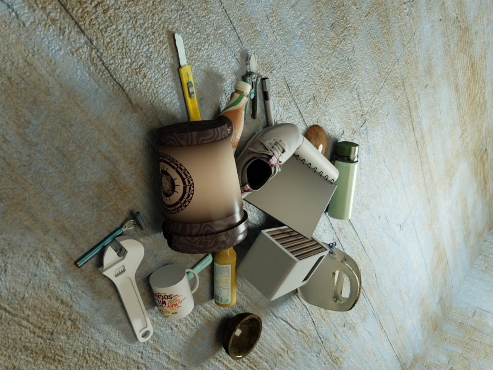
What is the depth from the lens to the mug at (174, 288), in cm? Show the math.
Edges: (174, 264), (174, 320)
True size parallel to the image plane ≈ 11.9 cm
Size in the image = 320 - 264 = 56 px
Focal length ≈ 470 px
Depth = focal length * true size / size in the image = 470 * 11.9 / 56 = 99.9 cm
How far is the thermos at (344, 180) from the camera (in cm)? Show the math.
Edges: (348, 141), (338, 219)
True size parallel to the image plane ≈ 23.6 cm
Size in the image = sqrt((348 - 338)^2 + (219 - 141)^2) = 79 px
Depth = focal length * true size / size in the image = 470 * 23.6 / 79 = 140.4 cm
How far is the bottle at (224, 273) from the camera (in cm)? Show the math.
Edges: (224, 249), (224, 307)
True size parallel to the image plane ≈ 13.6 cm
Size in the image = 307 - 249 = 58 px
Depth = focal length * true size / size in the image = 470 * 13.6 / 58 = 110.2 cm
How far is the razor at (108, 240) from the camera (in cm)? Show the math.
Edges: (79, 268), (143, 216)
True size parallel to the image plane ≈ 15.1 cm
Size in the image = sqrt((143 - 79)^2 + (268 - 216)^2) = 82 px
Depth = focal length * true size / size in the image = 470 * 15.1 / 82 = 86.5 cm
